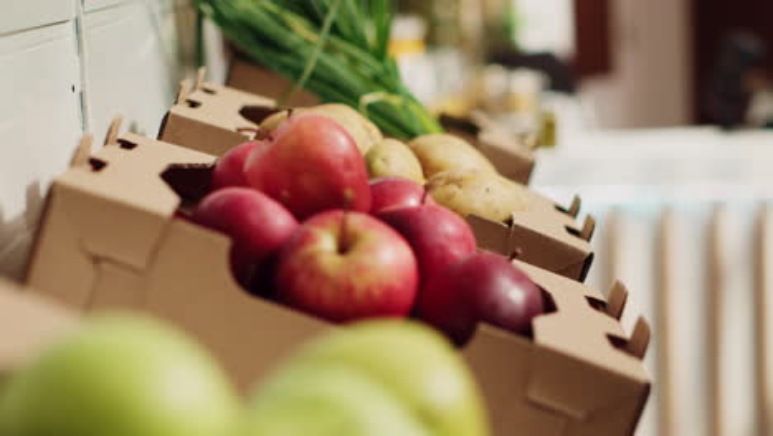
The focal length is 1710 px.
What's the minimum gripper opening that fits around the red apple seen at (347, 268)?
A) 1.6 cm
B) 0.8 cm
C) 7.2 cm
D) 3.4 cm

C

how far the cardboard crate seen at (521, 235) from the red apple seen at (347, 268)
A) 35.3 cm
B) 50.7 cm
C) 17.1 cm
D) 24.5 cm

D

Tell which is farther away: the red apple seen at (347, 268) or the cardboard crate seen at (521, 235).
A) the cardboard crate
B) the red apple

A

